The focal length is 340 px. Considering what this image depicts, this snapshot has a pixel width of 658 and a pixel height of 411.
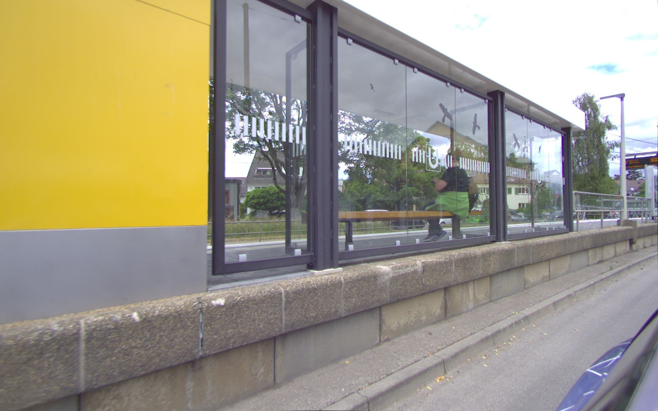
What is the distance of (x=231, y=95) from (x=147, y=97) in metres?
0.59

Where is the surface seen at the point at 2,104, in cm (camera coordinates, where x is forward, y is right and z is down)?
(170, -161, -47)

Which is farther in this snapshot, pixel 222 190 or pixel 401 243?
pixel 401 243

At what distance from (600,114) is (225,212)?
49.3 meters

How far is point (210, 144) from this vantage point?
7.79ft

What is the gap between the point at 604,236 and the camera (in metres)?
8.08

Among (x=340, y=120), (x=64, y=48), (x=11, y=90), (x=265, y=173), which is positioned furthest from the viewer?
(x=265, y=173)

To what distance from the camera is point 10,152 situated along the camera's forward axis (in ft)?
5.65

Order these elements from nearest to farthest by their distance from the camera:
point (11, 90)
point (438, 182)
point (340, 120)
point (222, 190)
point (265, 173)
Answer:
point (11, 90), point (222, 190), point (340, 120), point (438, 182), point (265, 173)

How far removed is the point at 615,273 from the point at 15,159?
948cm

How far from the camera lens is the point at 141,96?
2.10 metres

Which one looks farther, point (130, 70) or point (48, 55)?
point (130, 70)

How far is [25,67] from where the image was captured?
5.78 feet

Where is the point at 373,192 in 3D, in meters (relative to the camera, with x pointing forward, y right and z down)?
(44.28, 6.40, -1.15)

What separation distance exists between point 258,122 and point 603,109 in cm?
5012

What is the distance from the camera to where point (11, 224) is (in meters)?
1.72

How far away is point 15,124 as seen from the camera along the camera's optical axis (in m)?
1.73

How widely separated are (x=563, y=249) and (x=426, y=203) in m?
3.34

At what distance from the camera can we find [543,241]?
5.81 m

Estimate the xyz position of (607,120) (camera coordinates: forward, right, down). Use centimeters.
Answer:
(3795, 3158, -868)

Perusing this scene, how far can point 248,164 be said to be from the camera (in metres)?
2.65

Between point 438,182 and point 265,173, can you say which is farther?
point 265,173

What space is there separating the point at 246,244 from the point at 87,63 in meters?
3.34
